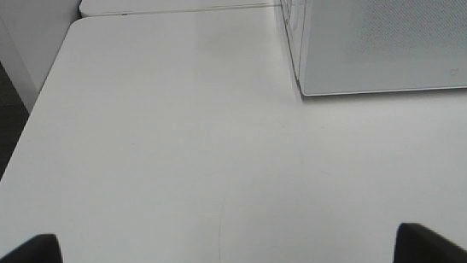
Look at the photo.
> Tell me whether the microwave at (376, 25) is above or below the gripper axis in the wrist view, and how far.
Up by 3.0 cm
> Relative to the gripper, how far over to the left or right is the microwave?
Right by 17.4 cm
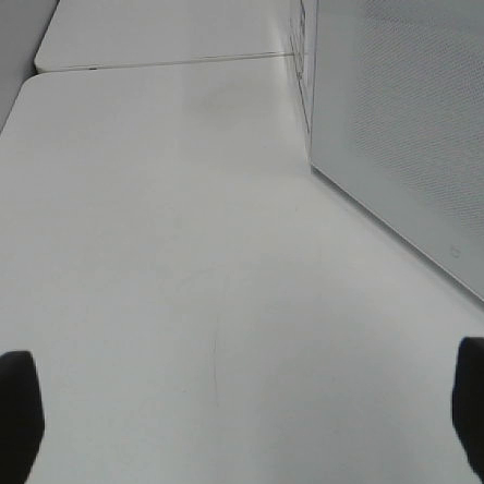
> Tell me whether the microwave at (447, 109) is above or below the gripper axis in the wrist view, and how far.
Up by 2.6 cm
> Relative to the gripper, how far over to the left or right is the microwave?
Right by 13.7 cm
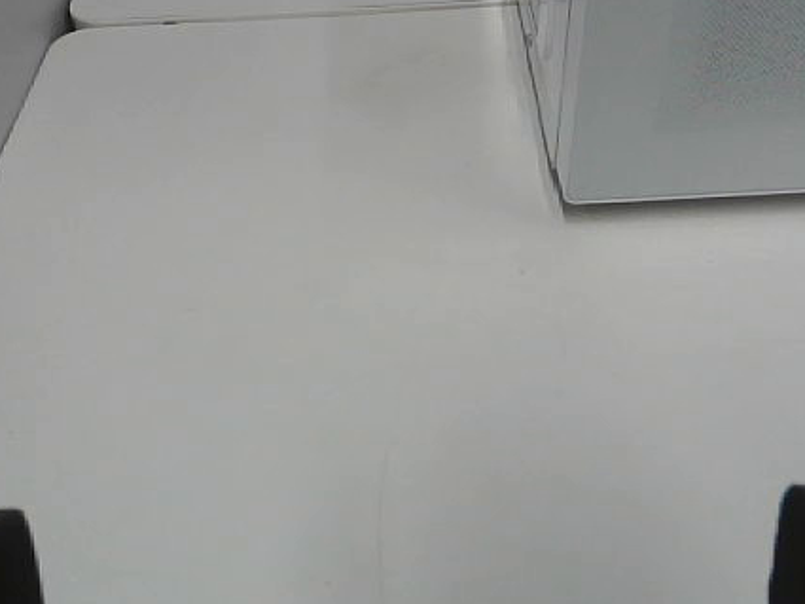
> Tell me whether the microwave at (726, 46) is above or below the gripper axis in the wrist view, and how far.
Up by 3.0 cm
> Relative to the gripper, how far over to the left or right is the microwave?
Right by 17.1 cm
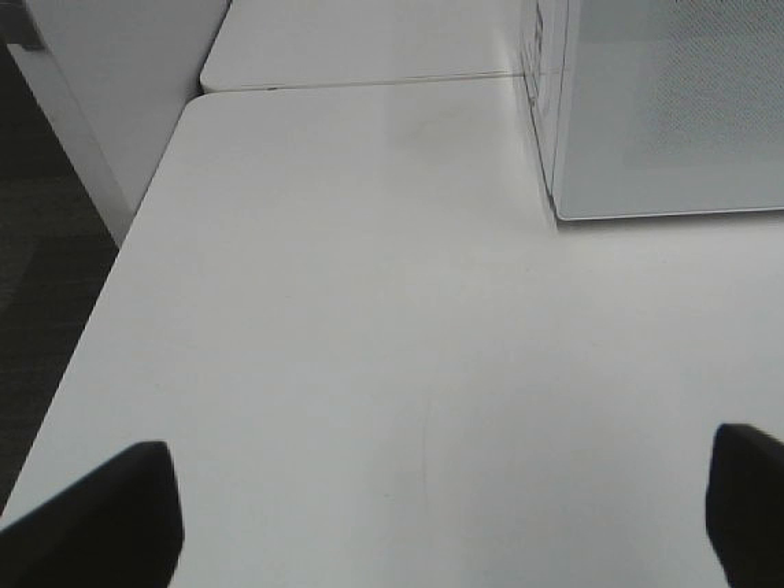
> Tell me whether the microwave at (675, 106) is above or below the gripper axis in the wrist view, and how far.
Up by 3.0 cm
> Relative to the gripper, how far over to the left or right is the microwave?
Right by 17.1 cm
